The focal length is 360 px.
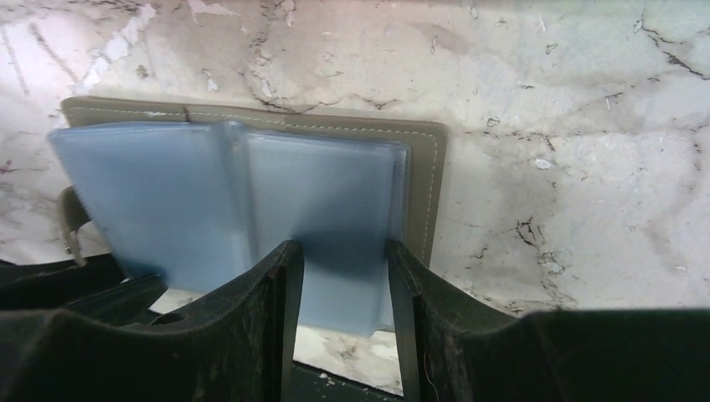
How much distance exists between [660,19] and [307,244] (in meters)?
0.14

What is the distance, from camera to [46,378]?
0.03 metres

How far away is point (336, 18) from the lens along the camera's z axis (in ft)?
0.39

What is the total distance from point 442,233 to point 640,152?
72 mm

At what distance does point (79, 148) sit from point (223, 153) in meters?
0.05

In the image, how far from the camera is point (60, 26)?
144 millimetres

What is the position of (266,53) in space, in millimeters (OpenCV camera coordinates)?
(-32, -54, 130)

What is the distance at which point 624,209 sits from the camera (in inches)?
4.98

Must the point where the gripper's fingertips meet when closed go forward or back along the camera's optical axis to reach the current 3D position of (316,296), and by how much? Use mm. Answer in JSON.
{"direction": "forward", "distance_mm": 19}

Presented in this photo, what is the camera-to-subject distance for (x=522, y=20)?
10.7 cm

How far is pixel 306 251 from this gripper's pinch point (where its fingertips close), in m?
0.02

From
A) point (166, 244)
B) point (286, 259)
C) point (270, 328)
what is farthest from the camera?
point (166, 244)

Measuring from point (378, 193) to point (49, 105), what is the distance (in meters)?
0.16

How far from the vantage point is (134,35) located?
0.14 meters

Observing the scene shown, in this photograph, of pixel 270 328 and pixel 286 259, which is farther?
pixel 286 259

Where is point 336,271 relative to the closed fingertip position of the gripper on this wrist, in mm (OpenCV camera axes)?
(-4, 11, 9)

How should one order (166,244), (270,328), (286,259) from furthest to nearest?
1. (166,244)
2. (286,259)
3. (270,328)

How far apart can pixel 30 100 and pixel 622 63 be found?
0.24 m

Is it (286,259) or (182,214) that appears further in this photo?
(182,214)

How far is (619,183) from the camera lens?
4.83 inches

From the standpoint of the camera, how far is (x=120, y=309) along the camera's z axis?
0.16 metres

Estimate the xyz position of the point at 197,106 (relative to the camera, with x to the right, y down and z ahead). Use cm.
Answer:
(-6.5, -3.9, 14.6)

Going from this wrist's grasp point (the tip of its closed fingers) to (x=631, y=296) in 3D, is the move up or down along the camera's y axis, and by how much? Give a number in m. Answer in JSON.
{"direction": "down", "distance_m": 0.018}

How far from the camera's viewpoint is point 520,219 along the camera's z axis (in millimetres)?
137

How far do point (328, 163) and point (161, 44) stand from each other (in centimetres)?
7.9

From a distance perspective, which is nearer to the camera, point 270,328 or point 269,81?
point 270,328

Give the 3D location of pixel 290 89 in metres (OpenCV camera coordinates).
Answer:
(-0.025, -0.042, 0.134)
